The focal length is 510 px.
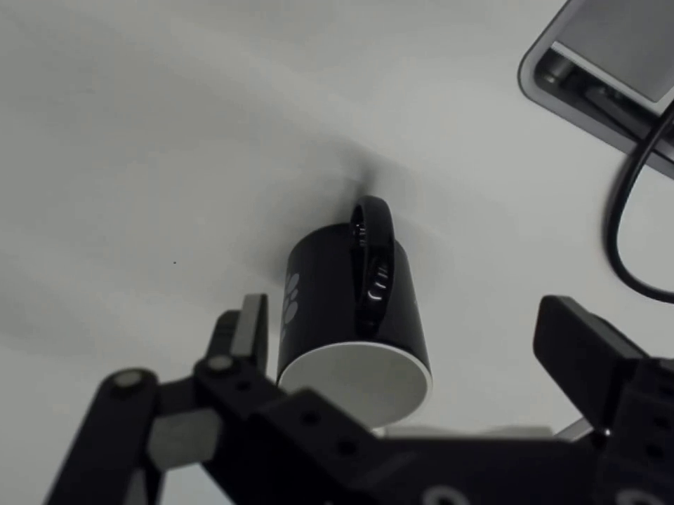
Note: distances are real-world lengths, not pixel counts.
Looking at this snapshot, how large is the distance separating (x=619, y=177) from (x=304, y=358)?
0.715 ft

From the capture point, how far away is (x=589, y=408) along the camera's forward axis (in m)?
0.14

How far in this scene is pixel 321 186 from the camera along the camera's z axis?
1.038 ft

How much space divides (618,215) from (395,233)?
0.14 meters

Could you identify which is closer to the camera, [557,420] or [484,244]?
[484,244]

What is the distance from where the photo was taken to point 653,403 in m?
0.10

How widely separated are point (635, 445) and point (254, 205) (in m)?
0.26

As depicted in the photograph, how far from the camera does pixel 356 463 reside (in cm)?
8.1

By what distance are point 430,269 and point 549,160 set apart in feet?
0.34

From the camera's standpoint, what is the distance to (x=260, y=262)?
0.35 meters

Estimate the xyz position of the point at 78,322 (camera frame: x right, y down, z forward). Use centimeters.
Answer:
(-20.0, 5.4, 38.6)

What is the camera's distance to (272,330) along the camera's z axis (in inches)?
15.84

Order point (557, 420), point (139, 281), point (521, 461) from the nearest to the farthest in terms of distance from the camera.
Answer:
1. point (521, 461)
2. point (139, 281)
3. point (557, 420)

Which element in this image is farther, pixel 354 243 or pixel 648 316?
pixel 648 316

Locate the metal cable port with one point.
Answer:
[642, 56]

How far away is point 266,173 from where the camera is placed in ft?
1.01

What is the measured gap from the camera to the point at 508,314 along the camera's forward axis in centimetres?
39.5

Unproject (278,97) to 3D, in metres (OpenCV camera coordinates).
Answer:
(-0.032, -0.084, 0.278)
